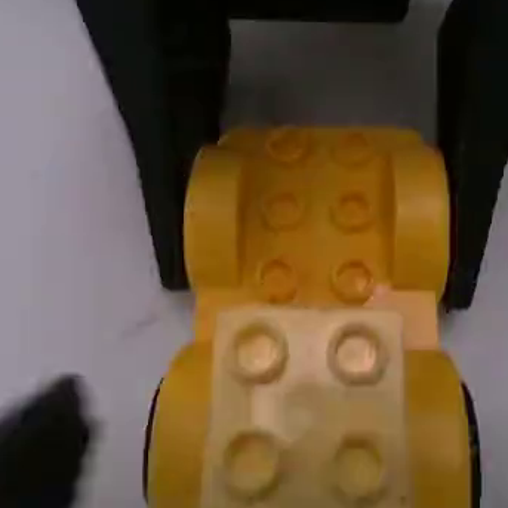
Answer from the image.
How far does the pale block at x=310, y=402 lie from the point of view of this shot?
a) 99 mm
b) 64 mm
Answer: a
